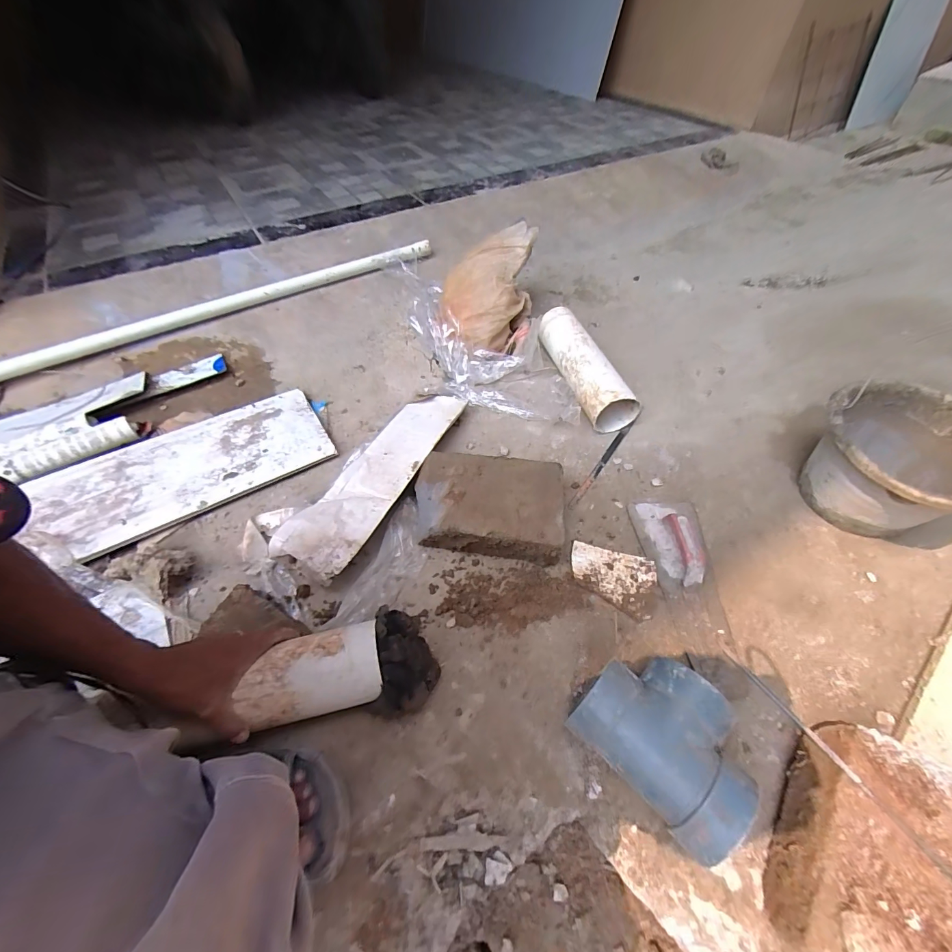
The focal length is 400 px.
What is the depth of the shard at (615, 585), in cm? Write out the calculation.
Edge pixels: (571, 569), (660, 591)
True size ≈ 13.3 cm
Size in pixels = √((660 - 571)² + (591 - 569)²) = 92 px
Distance from the camera = focal length · true size / size in pixels = 400 · 13.3 / 92 = 57.8 cm
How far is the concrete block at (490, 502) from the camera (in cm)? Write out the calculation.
Edge pixels: (417, 508), (565, 508)
True size ≈ 23.0 cm
Size in pixels = 565 - 417 = 148 px
Distance from the camera = focal length · true size / size in pixels = 400 · 23.0 / 148 = 62.2 cm
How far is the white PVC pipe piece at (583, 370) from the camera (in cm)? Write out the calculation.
Edge pixels: (547, 311), (625, 428)
True size ≈ 29.0 cm
Size in pixels = √((625 - 547)² + (428 - 311)²) = 141 px
Distance from the camera = focal length · true size / size in pixels = 400 · 29.0 / 141 = 82.3 cm
